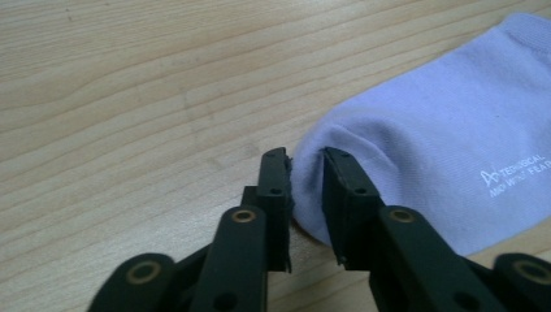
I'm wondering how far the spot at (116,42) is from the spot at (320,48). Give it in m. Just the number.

0.099

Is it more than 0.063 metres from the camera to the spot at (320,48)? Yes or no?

Yes.

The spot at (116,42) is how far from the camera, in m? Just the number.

0.135

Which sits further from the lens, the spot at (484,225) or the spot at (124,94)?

spot at (124,94)

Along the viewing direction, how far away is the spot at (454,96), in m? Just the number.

0.133

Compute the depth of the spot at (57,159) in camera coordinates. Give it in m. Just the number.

0.114

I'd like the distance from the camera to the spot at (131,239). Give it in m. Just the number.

0.105

